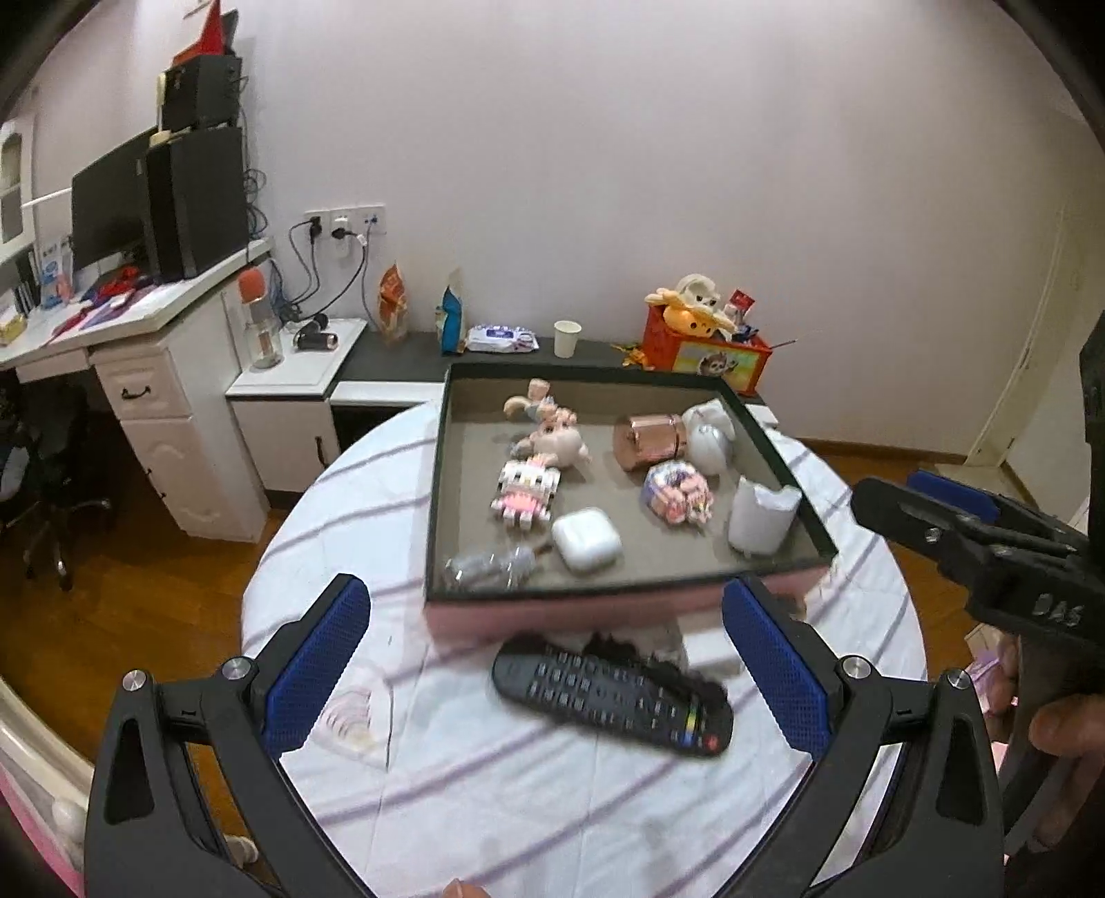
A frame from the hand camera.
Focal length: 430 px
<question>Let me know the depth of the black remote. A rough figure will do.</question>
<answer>217 mm.</answer>
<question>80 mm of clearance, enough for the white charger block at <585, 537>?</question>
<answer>Yes.</answer>
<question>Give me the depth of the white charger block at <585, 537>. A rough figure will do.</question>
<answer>287 mm.</answer>
